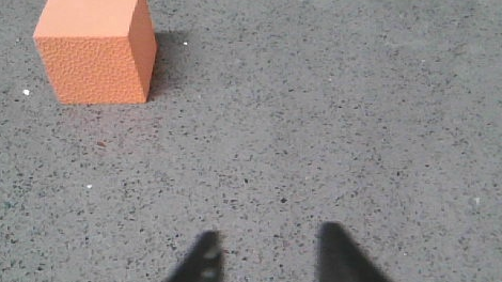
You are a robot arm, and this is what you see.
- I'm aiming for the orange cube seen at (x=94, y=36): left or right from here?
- Left
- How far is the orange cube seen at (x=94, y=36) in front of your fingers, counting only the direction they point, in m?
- Around 0.227 metres
